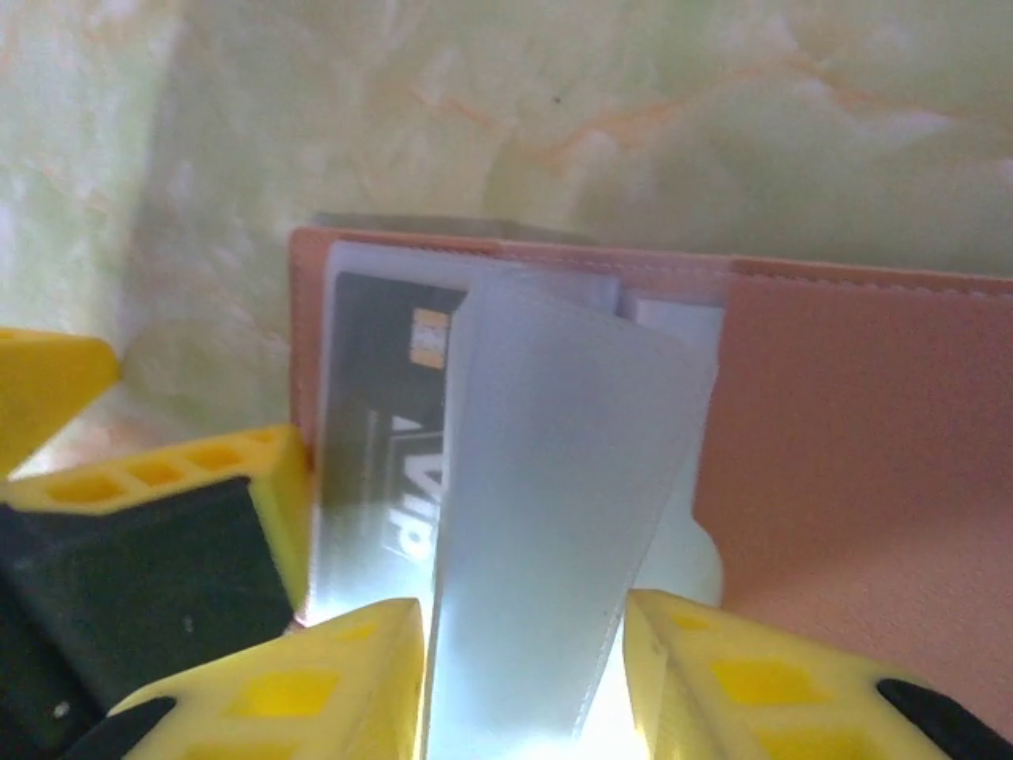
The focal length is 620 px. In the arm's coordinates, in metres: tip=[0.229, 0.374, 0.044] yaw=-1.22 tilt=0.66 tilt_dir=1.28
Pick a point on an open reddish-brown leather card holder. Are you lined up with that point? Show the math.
Open reddish-brown leather card holder: at (855, 412)
Spot straight below the gripper: (571, 586)
Offset right in the picture ≈ 0.043 m
Offset up in the picture ≈ 0.030 m
Picture right, in the arm's axes = (cos(yaw), sin(yaw)) = (cos(-1.22), sin(-1.22)) = (0.344, -0.939)
Picture up, in the arm's axes = (-sin(yaw), cos(yaw)) = (0.939, 0.344)
Move = offset right × picture right + offset up × picture up = 0.043 × (0.344, -0.939) + 0.030 × (0.939, 0.344) = (0.043, -0.030) m
Goal = tip + move = (0.229, 0.374) + (0.043, -0.030) = (0.272, 0.344) m
Distance to move = √(0.043² + (-0.030)²) = 0.052 m
Lined up (within 0.02 m)? 0.052 ≥ 0.02, so no
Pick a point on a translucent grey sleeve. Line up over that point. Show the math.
Translucent grey sleeve: at (554, 477)
Spot straight below the gripper: (571, 586)
Offset right in the picture ≈ -0.002 m
Offset up in the picture ≈ 0.019 m
Picture right, in the arm's axes = (cos(yaw), sin(yaw)) = (cos(-1.22), sin(-1.22)) = (0.344, -0.939)
Picture up, in the arm's axes = (-sin(yaw), cos(yaw)) = (0.939, 0.344)
Move = offset right × picture right + offset up × picture up = -0.002 × (0.344, -0.939) + 0.019 × (0.939, 0.344) = (0.017, 0.008) m
Goal = tip + move = (0.229, 0.374) + (0.017, 0.008) = (0.246, 0.382) m
Distance to move = √(0.017² + 0.008²) = 0.019 m
Lined up before moving (within 0.02 m)? 0.019 < 0.02, so yes
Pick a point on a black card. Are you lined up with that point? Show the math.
Black card: at (382, 429)
Spot straight below the gripper: (571, 586)
Offset right in the picture ≈ -0.045 m
Offset up in the picture ≈ 0.024 m
Picture right, in the arm's axes = (cos(yaw), sin(yaw)) = (cos(-1.22), sin(-1.22)) = (0.344, -0.939)
Picture up, in the arm's axes = (-sin(yaw), cos(yaw)) = (0.939, 0.344)
Move = offset right × picture right + offset up × picture up = -0.045 × (0.344, -0.939) + 0.024 × (0.939, 0.344) = (0.007, 0.051) m
Goal = tip + move = (0.229, 0.374) + (0.007, 0.051) = (0.236, 0.425) m
Distance to move = √(0.007² + 0.051²) = 0.051 m
Lined up (within 0.02 m)? 0.051 ≥ 0.02, so no
